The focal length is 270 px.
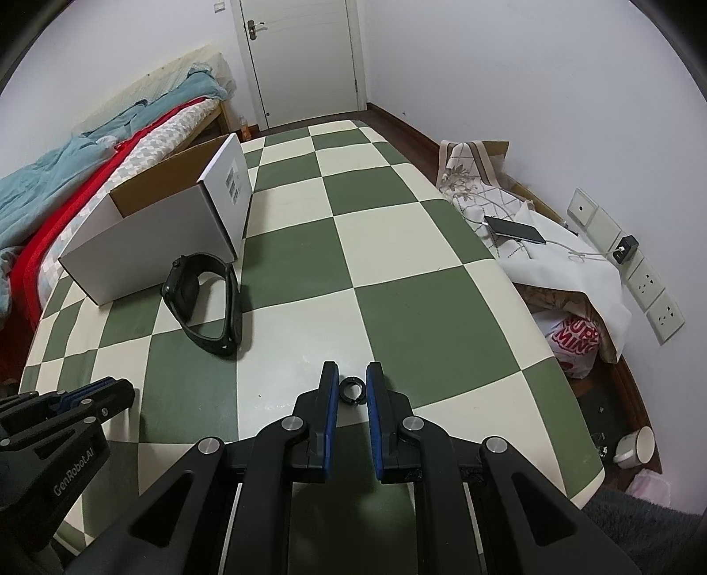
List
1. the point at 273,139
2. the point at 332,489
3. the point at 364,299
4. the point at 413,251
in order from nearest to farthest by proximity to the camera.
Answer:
the point at 332,489 → the point at 364,299 → the point at 413,251 → the point at 273,139

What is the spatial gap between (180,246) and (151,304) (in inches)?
2.21

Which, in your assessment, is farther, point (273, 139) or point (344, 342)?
point (273, 139)

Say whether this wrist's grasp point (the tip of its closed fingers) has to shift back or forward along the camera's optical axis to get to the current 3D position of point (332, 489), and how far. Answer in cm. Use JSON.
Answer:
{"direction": "back", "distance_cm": 3.2}

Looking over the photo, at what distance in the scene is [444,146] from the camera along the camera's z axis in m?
0.594

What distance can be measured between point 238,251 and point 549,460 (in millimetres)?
236

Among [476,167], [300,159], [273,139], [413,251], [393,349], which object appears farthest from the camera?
[476,167]

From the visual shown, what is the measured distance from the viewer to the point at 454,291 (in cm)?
15.5

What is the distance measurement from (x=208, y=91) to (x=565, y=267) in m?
2.041

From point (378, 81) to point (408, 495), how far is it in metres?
2.182

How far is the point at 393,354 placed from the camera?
5.31 inches

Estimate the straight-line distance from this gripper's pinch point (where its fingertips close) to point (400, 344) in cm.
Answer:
2.9

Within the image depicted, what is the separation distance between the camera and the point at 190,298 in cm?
16.0

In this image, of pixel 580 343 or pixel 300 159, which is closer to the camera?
pixel 300 159

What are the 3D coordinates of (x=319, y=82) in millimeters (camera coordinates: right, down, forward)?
(-256, -1709, 1629)

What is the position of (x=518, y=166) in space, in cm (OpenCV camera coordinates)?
(52.8, -42.6, 67.2)

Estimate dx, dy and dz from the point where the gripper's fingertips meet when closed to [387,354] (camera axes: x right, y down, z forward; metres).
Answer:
(0.017, -0.009, 0.006)

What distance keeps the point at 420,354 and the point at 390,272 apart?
58 millimetres

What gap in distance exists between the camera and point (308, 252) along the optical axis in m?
0.187

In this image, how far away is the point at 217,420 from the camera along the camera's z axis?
0.390 feet

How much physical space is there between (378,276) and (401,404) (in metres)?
0.095

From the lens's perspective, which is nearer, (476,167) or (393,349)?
(393,349)

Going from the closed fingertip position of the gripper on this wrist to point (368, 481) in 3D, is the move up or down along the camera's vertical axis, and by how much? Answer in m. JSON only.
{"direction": "down", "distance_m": 0.041}

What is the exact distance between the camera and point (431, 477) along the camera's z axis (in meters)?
0.053

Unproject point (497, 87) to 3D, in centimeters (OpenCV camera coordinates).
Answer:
(47.3, -68.9, 58.3)

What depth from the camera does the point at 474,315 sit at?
143mm

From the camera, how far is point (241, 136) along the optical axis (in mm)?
1767
